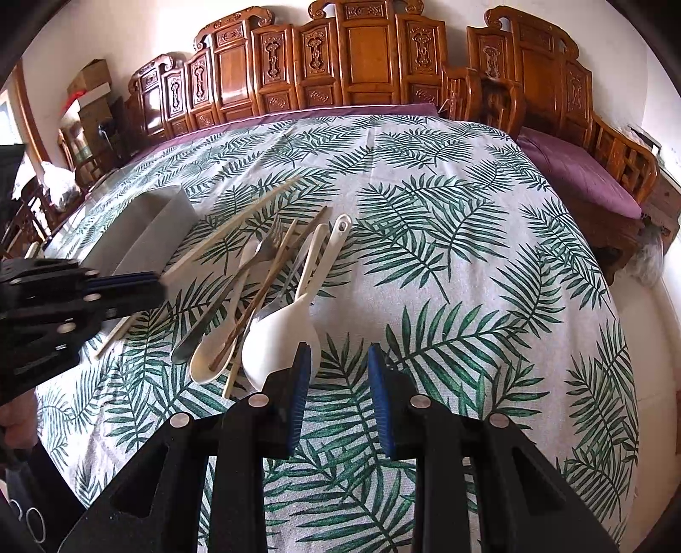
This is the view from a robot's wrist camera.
Comparing the spot at (491, 408) with the spot at (291, 409), the object at greater depth is the spot at (491, 408).
Comparing the spot at (449, 141) with the spot at (450, 278), the object at greater depth is the spot at (449, 141).
Comparing the spot at (312, 123) with the spot at (281, 243), the object at greater depth is the spot at (312, 123).
A string stretched from the spot at (291, 409) to the spot at (449, 141) would measure 19 inches.
The spot at (532, 222) sits 10 inches from the camera.
Going straight from the spot at (312, 123) to the spot at (532, 222) covers 19 inches.
Between the spot at (281, 243) and the spot at (450, 278), the distance is 6 inches.
